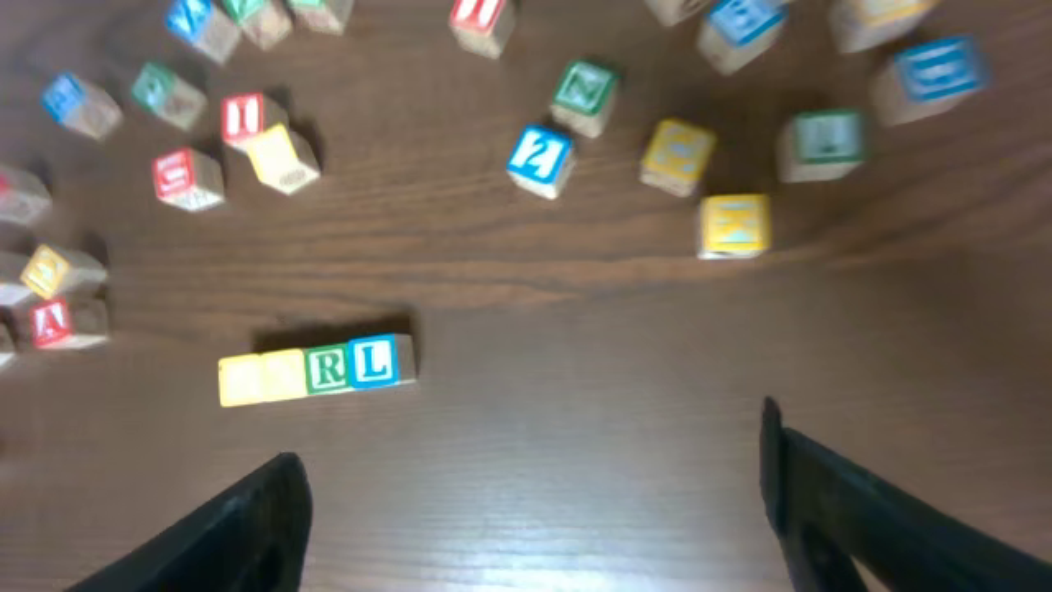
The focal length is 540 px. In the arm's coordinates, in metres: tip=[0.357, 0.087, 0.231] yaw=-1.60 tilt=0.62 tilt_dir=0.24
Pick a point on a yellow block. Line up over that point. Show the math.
Yellow block: pixel (45, 270)
Going straight down, the gripper lands at: (593, 417)
Gap right in the picture ≈ -0.381 m
Gap up in the picture ≈ 0.094 m
Picture right, in the arm's axes = (cos(yaw), sin(yaw)) = (cos(-1.60), sin(-1.60)) = (-0.029, -1.000)
Picture up, in the arm's axes = (-sin(yaw), cos(yaw)) = (1.000, -0.029)
Move = gap right × picture right + gap up × picture up = -0.381 × (-0.029, -1.000) + 0.094 × (1.000, -0.029) = (0.105, 0.378) m
New position = tip + move = (0.357, 0.087) + (0.105, 0.378) = (0.462, 0.465) m
Length of the move = √(0.105² + 0.378²) = 0.392 m
Lined up before moving (within 0.02 m)? 0.392 ≥ 0.02, so no
